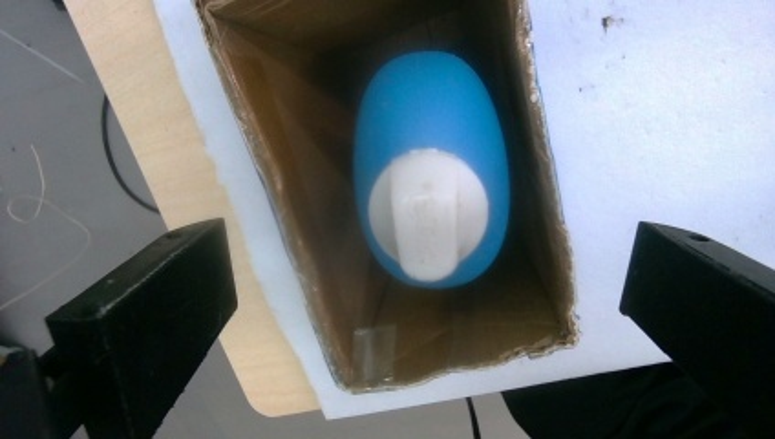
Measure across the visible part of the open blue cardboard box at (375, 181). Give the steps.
True size ≈ 9.7 cm
Endpoints: (272, 199), (549, 151)
Size in the image = √((549 − 272)² + (199 − 151)²) = 281 px
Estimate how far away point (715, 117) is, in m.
0.259
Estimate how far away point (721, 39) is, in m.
0.248
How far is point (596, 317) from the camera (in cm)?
30.4
